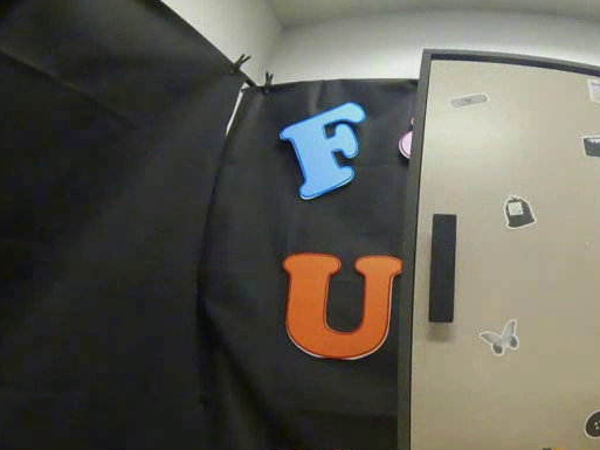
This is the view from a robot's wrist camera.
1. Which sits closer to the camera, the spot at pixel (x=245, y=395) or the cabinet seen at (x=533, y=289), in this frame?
the cabinet seen at (x=533, y=289)
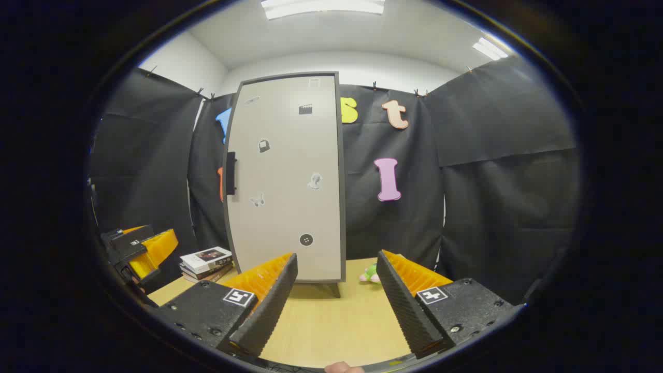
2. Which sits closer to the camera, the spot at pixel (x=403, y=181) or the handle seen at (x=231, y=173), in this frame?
the handle seen at (x=231, y=173)
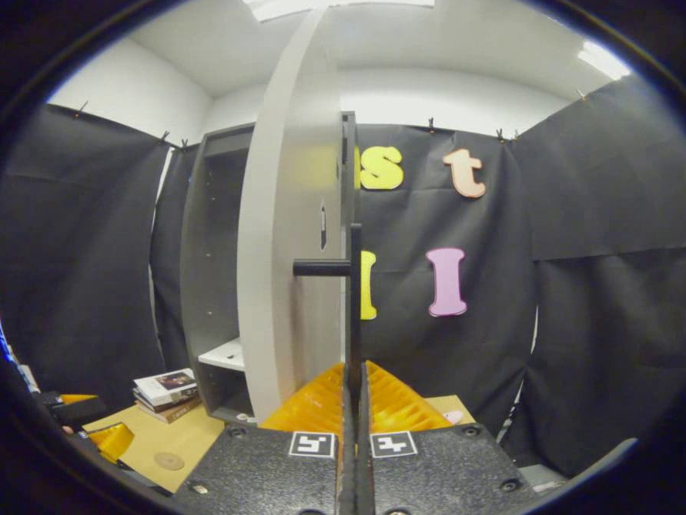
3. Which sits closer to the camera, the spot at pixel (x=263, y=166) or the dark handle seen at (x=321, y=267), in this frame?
the spot at pixel (x=263, y=166)
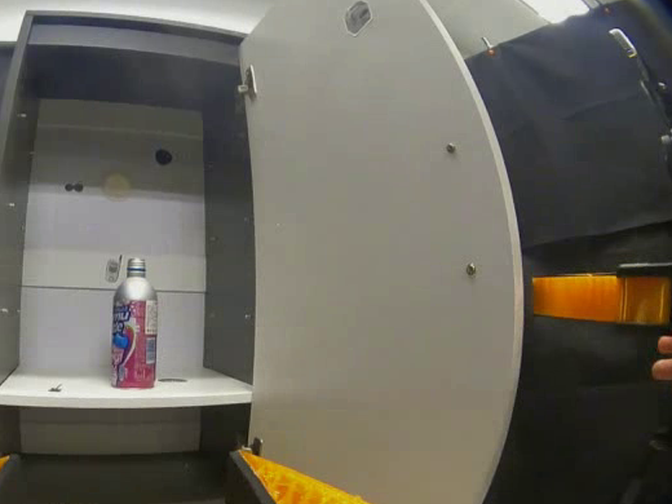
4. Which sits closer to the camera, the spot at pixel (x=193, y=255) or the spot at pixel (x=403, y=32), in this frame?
the spot at pixel (x=403, y=32)
